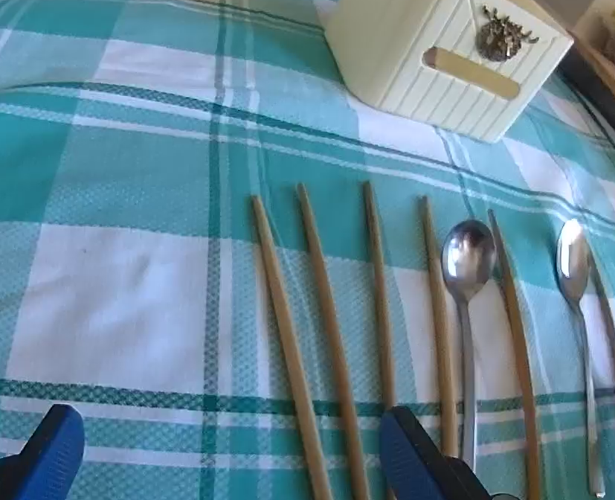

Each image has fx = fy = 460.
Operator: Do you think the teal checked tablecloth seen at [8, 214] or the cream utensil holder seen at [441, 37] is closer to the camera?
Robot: The teal checked tablecloth.
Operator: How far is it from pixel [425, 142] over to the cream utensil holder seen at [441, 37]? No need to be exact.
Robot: 8 cm.
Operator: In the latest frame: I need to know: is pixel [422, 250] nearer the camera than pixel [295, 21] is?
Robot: Yep.
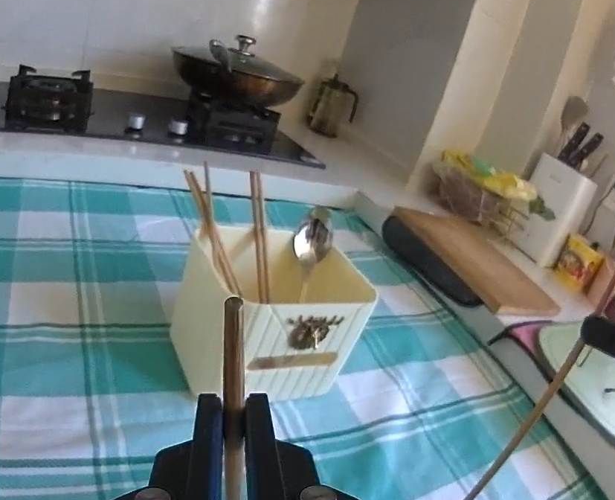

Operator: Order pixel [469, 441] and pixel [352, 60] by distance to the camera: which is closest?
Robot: Pixel [469, 441].
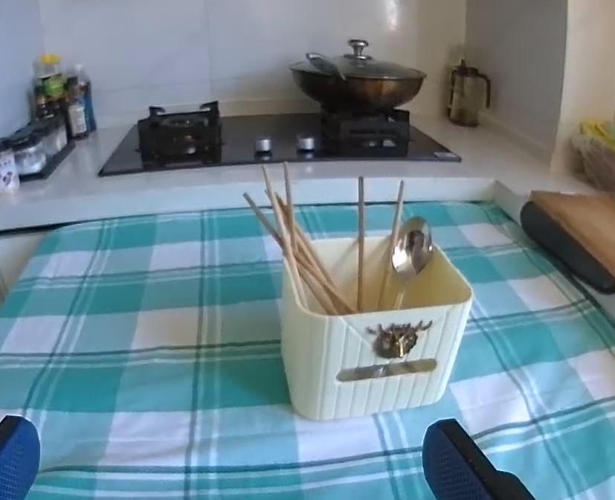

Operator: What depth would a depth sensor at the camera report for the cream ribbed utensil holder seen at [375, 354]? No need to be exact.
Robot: 38 cm.
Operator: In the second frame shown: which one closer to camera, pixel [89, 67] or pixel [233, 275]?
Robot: Pixel [233, 275].
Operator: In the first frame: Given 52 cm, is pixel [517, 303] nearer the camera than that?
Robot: Yep.
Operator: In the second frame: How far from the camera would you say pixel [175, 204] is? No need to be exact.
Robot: 73 cm.
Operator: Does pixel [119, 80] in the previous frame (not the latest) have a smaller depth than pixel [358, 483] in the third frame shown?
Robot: Nope.
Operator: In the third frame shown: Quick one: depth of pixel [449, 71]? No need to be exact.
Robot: 132 cm.
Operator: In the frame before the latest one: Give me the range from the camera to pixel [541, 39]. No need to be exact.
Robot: 99 cm.
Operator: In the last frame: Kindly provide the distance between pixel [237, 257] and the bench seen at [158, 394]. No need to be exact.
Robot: 28 cm.
